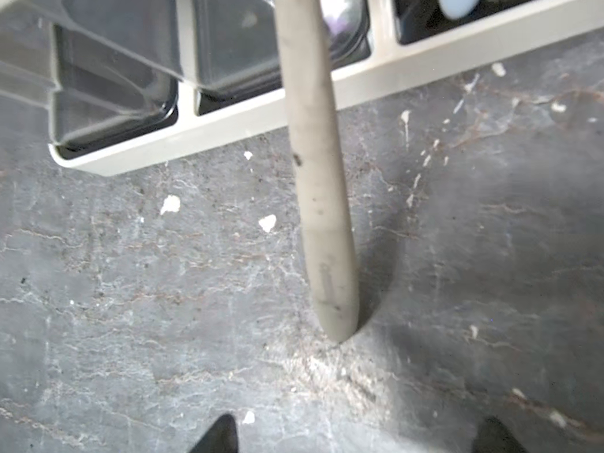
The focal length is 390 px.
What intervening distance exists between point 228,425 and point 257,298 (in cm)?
6.9

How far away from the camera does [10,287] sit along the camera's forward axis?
242 mm

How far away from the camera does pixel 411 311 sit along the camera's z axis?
0.127 meters

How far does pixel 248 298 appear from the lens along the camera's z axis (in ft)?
0.529

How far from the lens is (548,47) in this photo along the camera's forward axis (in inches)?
4.14

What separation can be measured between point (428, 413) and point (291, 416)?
0.053 metres

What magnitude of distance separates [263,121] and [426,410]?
0.111 meters

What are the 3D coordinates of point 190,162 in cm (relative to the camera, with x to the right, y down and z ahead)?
(-4.7, -2.6, 17.7)

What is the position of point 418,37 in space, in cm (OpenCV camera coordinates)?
(3.4, -5.2, 10.8)

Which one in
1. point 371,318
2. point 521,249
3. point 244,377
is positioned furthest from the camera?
point 244,377

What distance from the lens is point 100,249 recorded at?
0.675 ft

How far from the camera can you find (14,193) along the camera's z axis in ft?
0.793

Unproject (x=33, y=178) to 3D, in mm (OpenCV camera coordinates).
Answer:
(-141, -25, 233)

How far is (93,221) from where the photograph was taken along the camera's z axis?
0.684ft

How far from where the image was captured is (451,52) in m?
0.108

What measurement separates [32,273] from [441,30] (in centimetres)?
23.3

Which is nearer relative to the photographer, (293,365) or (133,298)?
(293,365)

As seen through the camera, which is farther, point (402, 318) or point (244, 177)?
point (244, 177)

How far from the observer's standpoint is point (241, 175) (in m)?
0.163

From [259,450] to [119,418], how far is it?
3.09 inches

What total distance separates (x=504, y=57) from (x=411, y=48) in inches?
1.23

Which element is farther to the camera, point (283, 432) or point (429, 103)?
point (283, 432)

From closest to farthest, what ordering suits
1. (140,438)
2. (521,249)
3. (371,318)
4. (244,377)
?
(521,249)
(371,318)
(244,377)
(140,438)
